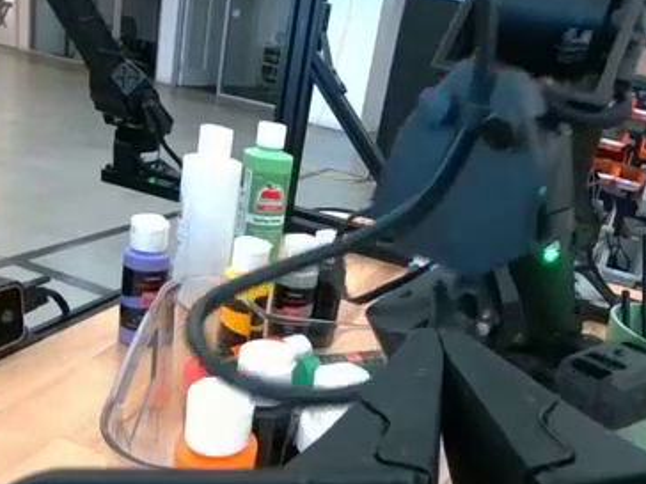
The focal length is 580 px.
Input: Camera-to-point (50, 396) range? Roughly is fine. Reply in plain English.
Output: Depth: 391 millimeters.
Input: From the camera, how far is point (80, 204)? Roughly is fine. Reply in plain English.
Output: Around 3294 millimeters.
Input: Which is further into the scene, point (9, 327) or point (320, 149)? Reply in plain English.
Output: The farther one is point (320, 149).
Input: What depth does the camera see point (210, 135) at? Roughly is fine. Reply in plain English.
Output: It's 501 millimeters away.
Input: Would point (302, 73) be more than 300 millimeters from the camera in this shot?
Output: yep
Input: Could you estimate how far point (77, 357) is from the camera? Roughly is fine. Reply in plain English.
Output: Estimated at 438 millimeters.
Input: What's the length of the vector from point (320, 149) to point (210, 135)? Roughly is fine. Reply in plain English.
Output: Estimated: 4098 millimeters.
